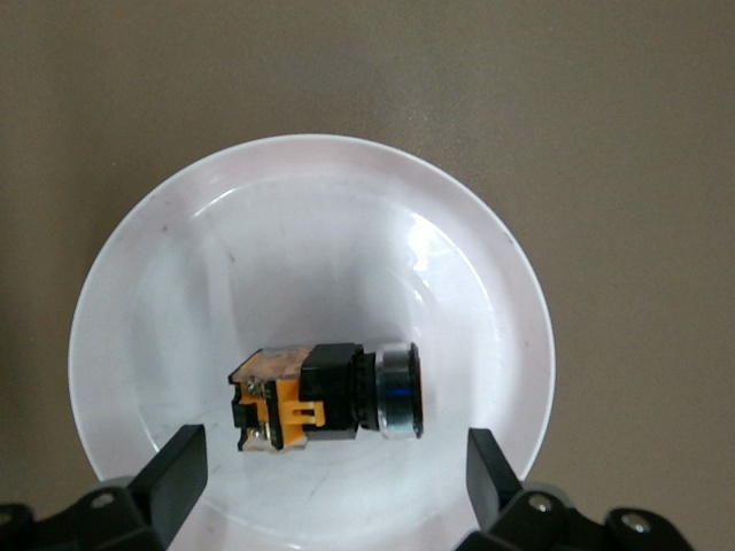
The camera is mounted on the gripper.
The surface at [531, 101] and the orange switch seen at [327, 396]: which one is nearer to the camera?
orange switch seen at [327, 396]
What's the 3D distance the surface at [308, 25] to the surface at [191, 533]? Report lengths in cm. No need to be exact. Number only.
21
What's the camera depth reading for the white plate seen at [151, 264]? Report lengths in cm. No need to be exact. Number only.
17
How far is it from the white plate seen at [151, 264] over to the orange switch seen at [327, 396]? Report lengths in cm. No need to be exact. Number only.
9
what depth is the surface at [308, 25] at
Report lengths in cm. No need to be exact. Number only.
17
